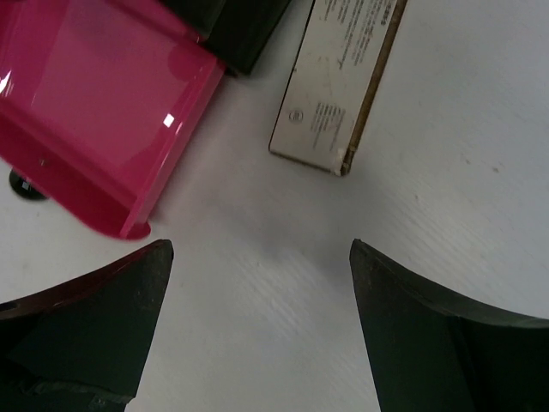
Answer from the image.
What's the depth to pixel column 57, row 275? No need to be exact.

26 centimeters.

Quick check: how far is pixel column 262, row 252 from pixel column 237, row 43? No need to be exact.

12 centimeters.

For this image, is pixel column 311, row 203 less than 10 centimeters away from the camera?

No.

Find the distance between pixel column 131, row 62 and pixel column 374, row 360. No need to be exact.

22 centimeters.

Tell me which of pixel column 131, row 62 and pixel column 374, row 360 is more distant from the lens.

Pixel column 131, row 62.

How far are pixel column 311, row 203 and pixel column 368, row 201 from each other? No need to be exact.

3 centimeters.

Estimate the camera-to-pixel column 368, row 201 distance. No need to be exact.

20 centimeters.

